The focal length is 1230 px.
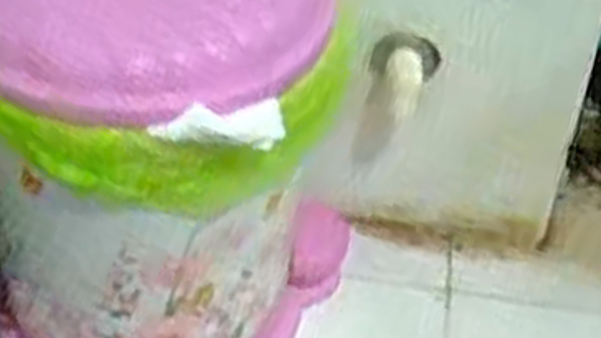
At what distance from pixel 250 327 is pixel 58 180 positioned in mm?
233

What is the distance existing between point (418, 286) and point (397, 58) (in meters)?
0.195

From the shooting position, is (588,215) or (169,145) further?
(588,215)

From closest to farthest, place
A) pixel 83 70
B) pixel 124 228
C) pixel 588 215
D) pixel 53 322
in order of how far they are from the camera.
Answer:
pixel 83 70 → pixel 124 228 → pixel 53 322 → pixel 588 215

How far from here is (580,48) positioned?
0.966 metres

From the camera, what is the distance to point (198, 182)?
0.757 m

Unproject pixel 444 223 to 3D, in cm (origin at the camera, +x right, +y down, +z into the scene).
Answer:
(12.6, 4.7, 106.3)

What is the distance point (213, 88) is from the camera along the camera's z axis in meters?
0.712

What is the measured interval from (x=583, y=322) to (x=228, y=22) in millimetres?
472

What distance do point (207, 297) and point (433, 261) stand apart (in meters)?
0.262

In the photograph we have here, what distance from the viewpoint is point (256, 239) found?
84.6cm

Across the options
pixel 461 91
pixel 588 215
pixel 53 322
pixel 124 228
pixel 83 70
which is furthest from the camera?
pixel 588 215

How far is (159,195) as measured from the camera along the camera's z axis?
754mm

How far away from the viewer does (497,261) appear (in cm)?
105.1

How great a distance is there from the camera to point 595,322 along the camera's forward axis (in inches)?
40.51

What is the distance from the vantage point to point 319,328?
38.90 inches

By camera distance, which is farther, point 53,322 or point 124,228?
point 53,322

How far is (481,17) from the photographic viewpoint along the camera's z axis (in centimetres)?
94.4

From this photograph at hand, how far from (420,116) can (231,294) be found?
0.240m

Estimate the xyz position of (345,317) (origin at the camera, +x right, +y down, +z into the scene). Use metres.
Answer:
(0.037, 0.121, 0.999)

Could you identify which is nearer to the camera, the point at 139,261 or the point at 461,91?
the point at 139,261

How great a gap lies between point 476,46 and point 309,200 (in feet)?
0.606

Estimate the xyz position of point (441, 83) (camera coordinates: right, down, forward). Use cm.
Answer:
(11.4, -6.9, 98.5)
